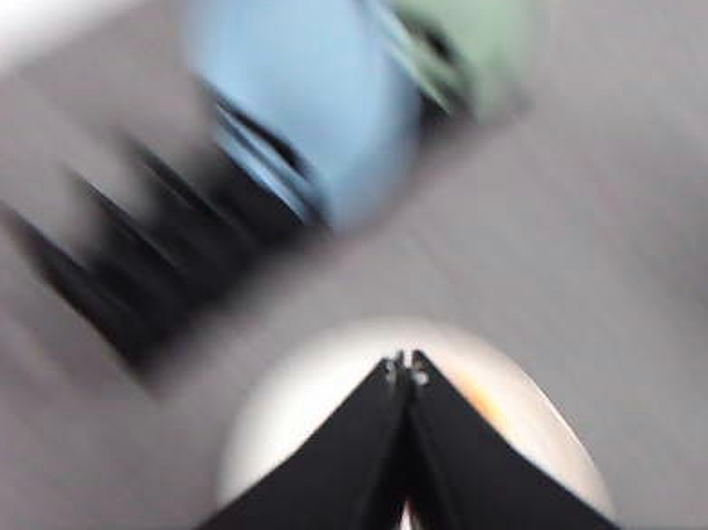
The depth of point (321, 431) is 4.1 in.
Judging by eye, point (649, 239) is 23.2 in from the camera.
In this image, the depth of point (493, 413) is roughly 19.4 in.
